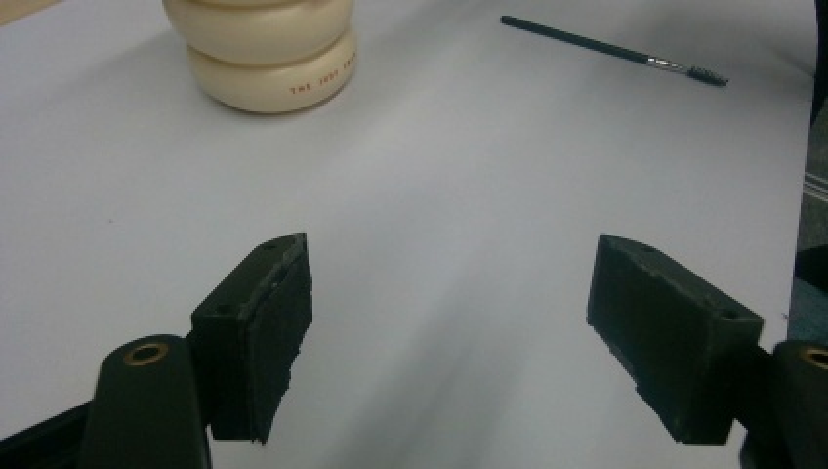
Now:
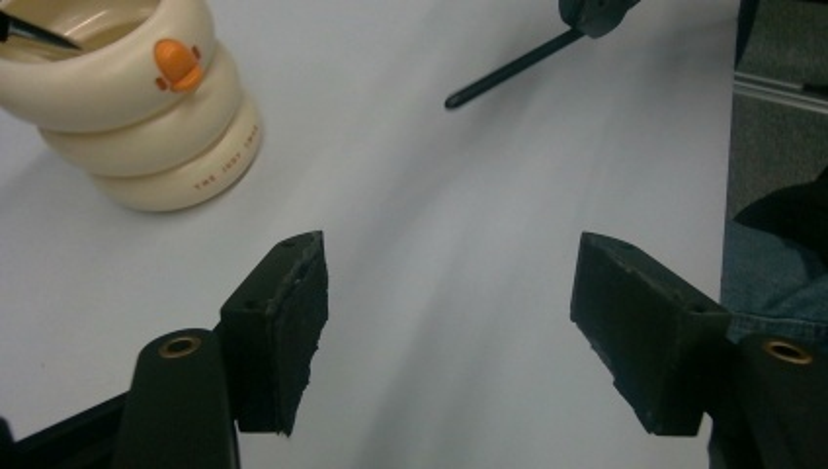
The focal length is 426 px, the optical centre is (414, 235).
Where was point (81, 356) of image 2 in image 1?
[147, 224]
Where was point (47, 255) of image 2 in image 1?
[128, 130]
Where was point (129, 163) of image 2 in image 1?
[240, 47]
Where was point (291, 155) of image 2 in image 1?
[378, 91]
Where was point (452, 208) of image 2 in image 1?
[530, 164]
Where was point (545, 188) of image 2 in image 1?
[622, 165]
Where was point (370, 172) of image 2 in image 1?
[453, 120]
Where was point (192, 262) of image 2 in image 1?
[269, 163]
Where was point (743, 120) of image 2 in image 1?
hidden
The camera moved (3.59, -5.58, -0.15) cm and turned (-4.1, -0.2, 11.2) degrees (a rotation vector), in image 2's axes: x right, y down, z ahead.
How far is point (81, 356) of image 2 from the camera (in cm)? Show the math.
Match in image 1: (147, 224)
Lens distortion: small
Without the rotation = (147, 224) rotated by (4.1, 0.2, -11.2) degrees = (149, 246)
Disparity in y = 246 - 356 = -110 px
Pixels from centre = 246 - 235 = 11 px
Depth = (focal length · move down - pixels from centre · move ahead) / disparity = (426 · (-5.58) - 11 · (-0.15)) / (-110) = (-2377.08 - (-1.65)) / (-110) = -2375.43 / (-110) = 21.6 cm
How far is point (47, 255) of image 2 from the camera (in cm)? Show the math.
Match in image 1: (128, 130)
Lens distortion: small
Without the rotation = (128, 130) rotated by (4.1, 0.2, -11.2) degrees = (108, 156)
Disparity in y = 156 - 255 = -99 px
Pixels from centre = 156 - 235 = -79 px
Depth = (focal length · move down - pixels from centre · move ahead) / disparity = (426 · (-5.58) - (-79) · (-0.15)) / (-99) = (-2377.08 - 11.85) / (-99) = -2388.93 / (-99) = 24.1 cm
